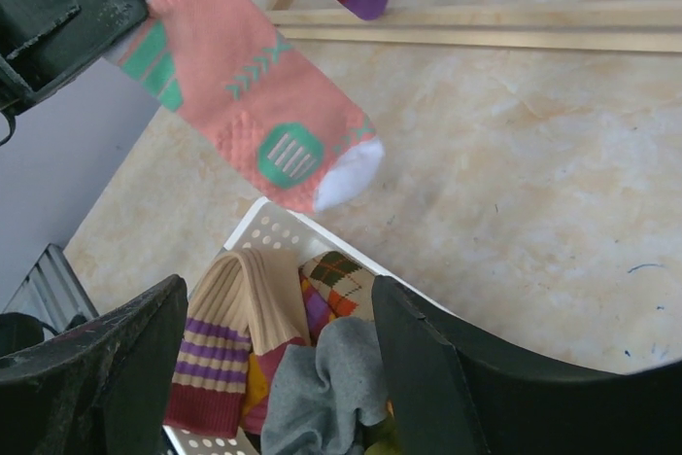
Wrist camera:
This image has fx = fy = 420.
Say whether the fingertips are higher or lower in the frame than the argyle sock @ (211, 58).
The fingertips are lower in the frame.
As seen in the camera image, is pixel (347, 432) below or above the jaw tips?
Pixel (347, 432) appears below the jaw tips in the camera image.
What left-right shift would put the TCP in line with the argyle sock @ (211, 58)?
Should be 4.5 cm to the left.
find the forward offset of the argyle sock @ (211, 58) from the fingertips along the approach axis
16.0 cm from the fingertips.
